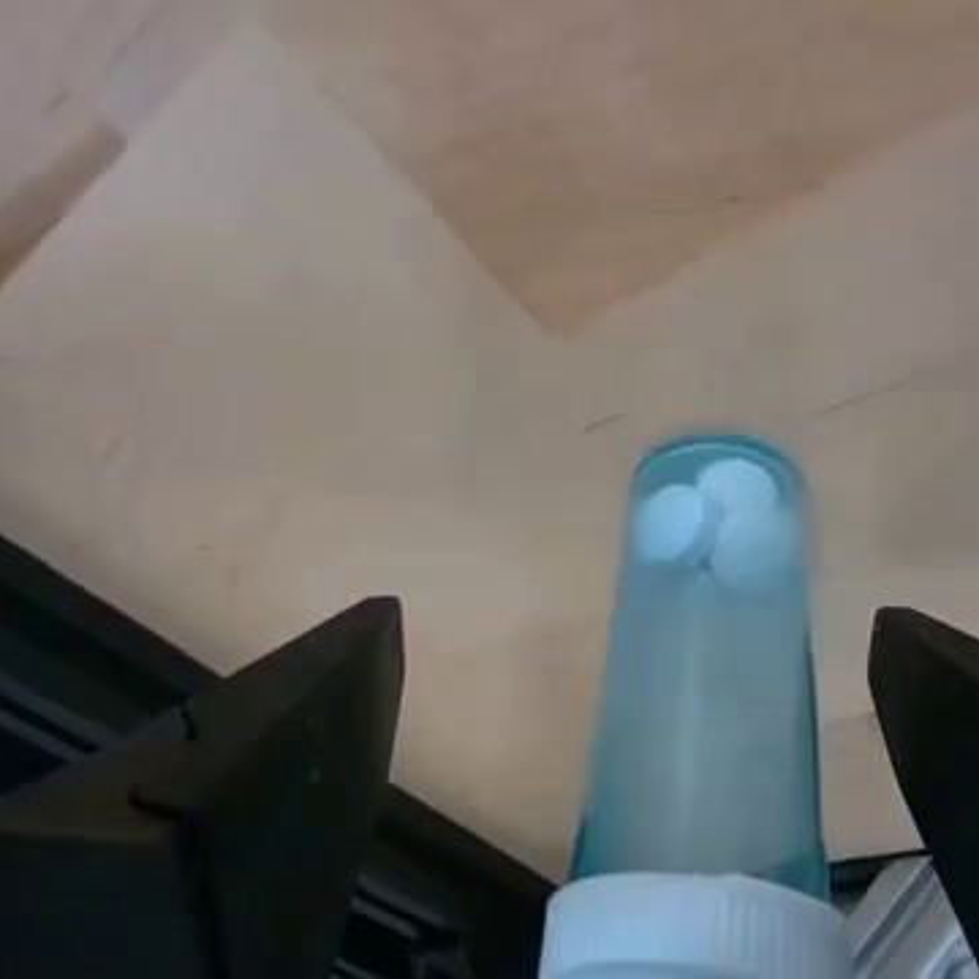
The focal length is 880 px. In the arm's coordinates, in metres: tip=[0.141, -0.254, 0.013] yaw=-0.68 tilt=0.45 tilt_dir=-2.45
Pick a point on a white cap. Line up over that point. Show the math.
White cap: at (637, 925)
Spot straight below the gripper: (655, 535)
Gap right in the picture ≈ -0.001 m
Gap up in the picture ≈ 0.020 m (measured in the arm's xy plane; from this camera angle, the point appears below the landing spot)
Picture right, in the arm's axes = (cos(yaw), sin(yaw)) = (cos(-0.68), sin(-0.68)) = (0.778, -0.629)
Picture up, in the arm's axes = (-sin(yaw), cos(yaw)) = (0.629, 0.778)
Move = gap right × picture right + gap up × picture up = -0.001 × (0.778, -0.629) + 0.020 × (0.629, 0.778) = (0.012, 0.016) m
Goal = tip + move = (0.141, -0.254) + (0.012, 0.016) = (0.153, -0.238) m
Distance to move = √(0.012² + 0.016²) = 0.02000 m
Lined up before the move (within 0.02 m)? 0.02000 ≥ 0.02, so no
